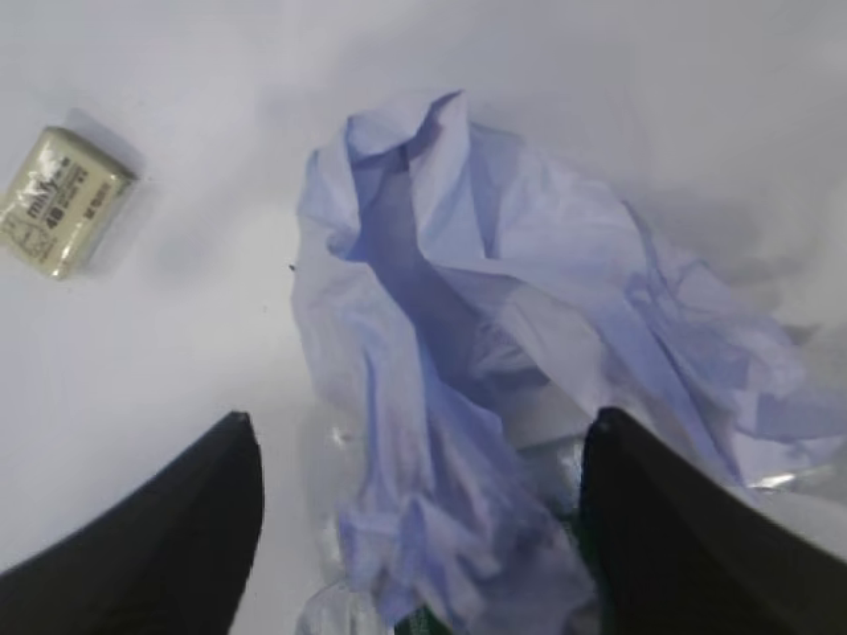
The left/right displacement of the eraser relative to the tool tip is 0.087 meters to the left.
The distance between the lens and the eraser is 0.163 meters.
